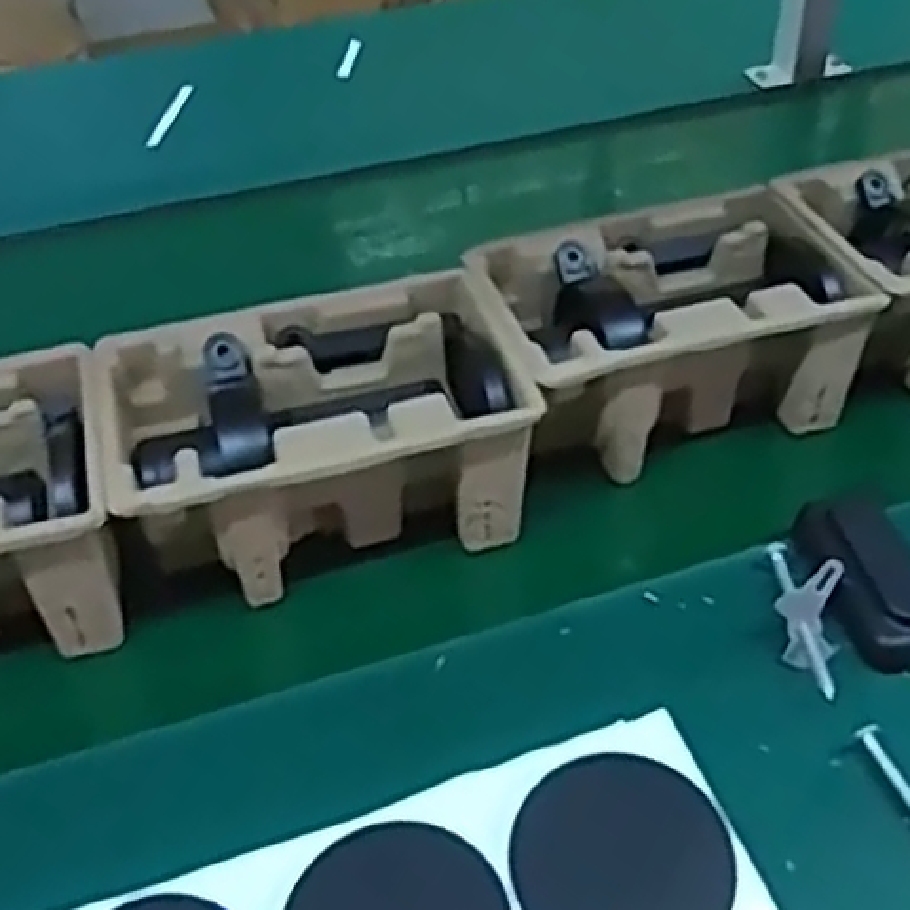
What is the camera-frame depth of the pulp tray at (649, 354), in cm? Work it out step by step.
Edge pixels: (539, 390), (886, 297)
Actual span across the view ≈ 22.7 cm
Span in the image = √((886 - 539)² + (390 - 297)²) = 359 px
Focal length ≈ 1150 px
Depth = focal length · actual span / span in the image = 1150 · 22.7 / 359 = 72.7 cm
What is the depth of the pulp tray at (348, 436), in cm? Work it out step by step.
Edge pixels: (106, 493), (546, 405)
Actual span across the view ≈ 25.7 cm
Span in the image = √((546 - 106)² + (493 - 405)²) = 449 px
Depth = focal length · actual span / span in the image = 1150 · 25.7 / 449 = 65.8 cm
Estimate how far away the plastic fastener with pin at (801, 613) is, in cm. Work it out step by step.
Edge pixels: (836, 559), (826, 700)
Actual span across the view ≈ 7.2 cm
Span in the image = √((836 - 826)² + (700 - 559)²) = 141 px
Depth = focal length · actual span / span in the image = 1150 · 7.2 / 141 = 58.7 cm
